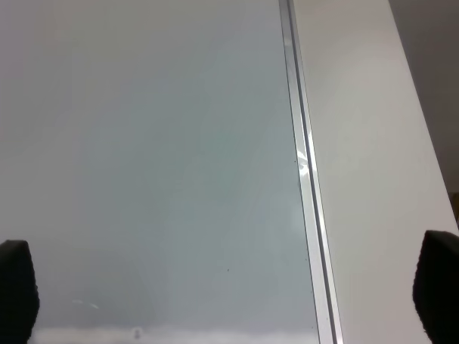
The lateral shift required before the jaws line up with the whiteboard near (142, 134) is 7.4cm left.
